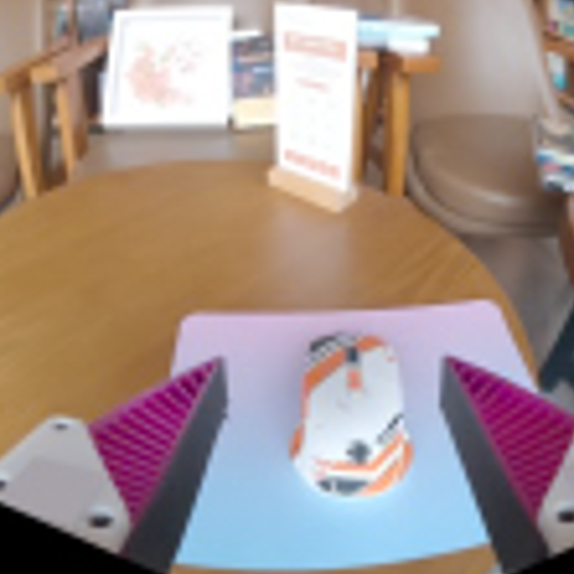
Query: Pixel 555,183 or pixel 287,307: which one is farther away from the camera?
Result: Pixel 555,183
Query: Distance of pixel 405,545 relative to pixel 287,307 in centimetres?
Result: Roughly 21.5 cm
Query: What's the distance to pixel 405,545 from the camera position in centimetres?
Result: Roughly 22.1 cm
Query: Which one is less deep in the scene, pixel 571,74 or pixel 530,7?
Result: Pixel 530,7
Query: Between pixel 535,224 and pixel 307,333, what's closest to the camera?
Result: Pixel 307,333
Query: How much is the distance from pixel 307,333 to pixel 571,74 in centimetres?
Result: Roughly 300.2 cm
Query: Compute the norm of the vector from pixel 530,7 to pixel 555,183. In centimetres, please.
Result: Roughly 79.8 cm
